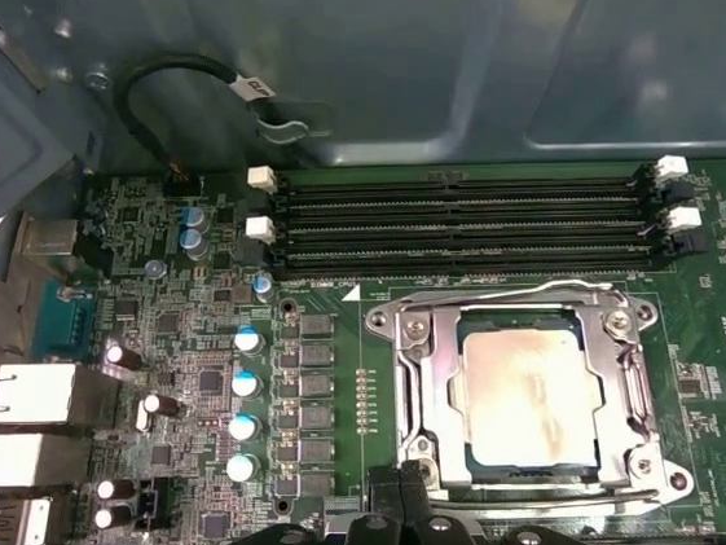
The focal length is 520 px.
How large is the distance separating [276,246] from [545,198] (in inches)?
4.03

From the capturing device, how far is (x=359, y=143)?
198mm

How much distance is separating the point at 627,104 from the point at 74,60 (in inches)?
6.84

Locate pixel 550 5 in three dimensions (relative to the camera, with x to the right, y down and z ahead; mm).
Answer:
(50, -71, 138)

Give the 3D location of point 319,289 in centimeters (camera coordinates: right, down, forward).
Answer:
(-1.6, 0.6, 18.6)

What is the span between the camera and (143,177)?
0.667 feet

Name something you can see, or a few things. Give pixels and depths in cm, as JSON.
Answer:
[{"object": "cpu cover", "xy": [429, 387], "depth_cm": 16.7}]

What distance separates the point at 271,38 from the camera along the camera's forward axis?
149 millimetres

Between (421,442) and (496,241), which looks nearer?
(421,442)

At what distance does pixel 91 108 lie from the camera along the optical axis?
15.8 centimetres

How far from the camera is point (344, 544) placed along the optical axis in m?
0.100

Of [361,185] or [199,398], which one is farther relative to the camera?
[361,185]

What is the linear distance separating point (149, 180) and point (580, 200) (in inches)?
6.56

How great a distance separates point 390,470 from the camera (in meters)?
0.145

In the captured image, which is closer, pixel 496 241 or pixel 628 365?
pixel 628 365

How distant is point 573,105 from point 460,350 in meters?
0.092

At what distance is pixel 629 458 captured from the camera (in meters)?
0.158

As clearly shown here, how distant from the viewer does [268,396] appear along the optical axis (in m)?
0.172
